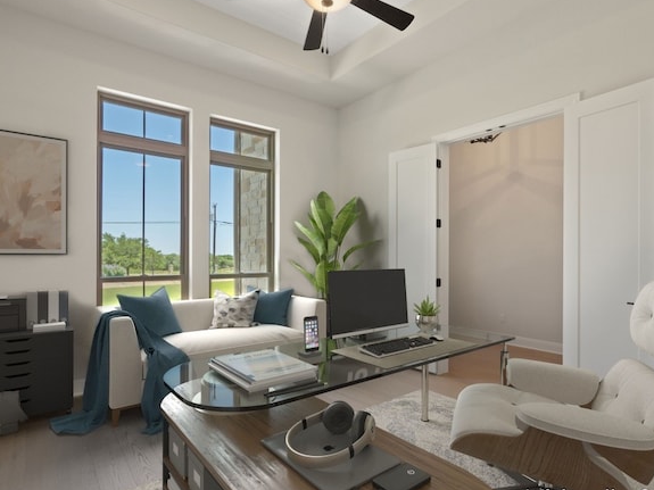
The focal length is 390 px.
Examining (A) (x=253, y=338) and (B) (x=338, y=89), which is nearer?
(A) (x=253, y=338)

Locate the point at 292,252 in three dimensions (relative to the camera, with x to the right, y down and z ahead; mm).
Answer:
(-413, 100, 4788)

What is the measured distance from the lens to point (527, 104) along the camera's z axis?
3.32 m

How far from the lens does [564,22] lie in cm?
308

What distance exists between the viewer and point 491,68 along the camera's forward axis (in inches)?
141

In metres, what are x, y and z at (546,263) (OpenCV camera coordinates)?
(2.76, 0.23, 4.86)

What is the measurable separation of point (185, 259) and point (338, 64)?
8.70ft

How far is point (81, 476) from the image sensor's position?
82.8 inches

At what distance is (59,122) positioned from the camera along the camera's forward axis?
3.36 meters

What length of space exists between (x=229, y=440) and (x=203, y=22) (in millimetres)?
3468

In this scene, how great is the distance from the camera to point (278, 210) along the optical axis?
4721 mm

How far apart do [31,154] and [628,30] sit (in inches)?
179

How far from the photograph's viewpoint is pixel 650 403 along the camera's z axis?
1377mm

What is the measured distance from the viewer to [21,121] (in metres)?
3.19

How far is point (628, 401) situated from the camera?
1519mm

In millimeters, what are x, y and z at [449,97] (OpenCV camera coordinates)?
(1226, -1471, 3926)

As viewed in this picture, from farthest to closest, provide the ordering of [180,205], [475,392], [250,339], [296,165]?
1. [296,165]
2. [180,205]
3. [250,339]
4. [475,392]

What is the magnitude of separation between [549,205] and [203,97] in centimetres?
424

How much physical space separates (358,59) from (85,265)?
322 cm

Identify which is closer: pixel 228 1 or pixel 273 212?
pixel 228 1

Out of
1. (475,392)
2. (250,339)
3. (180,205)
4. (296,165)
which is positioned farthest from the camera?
(296,165)

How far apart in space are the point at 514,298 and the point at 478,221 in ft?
3.93

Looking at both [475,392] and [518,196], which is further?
[518,196]
